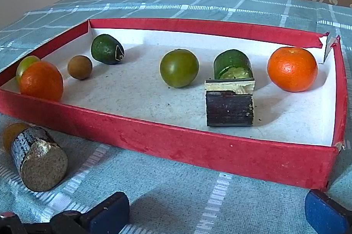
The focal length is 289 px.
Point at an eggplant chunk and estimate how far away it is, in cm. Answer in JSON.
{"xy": [230, 107], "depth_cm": 19.3}
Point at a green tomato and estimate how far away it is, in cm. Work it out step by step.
Pixel: (179, 68)
Opposite edges: (159, 68), (198, 68)
Apparent size = 198 - 159 = 39 px
True size ~ 3.5 cm
Depth = focal length * true size / apparent size = 289 * 3.5 / 39 = 25.9 cm
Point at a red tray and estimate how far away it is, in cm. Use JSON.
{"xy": [159, 136], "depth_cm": 16.8}
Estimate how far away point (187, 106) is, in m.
0.24
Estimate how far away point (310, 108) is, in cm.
23.1
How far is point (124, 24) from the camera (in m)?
0.34
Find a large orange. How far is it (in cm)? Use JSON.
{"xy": [41, 82], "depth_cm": 21.4}
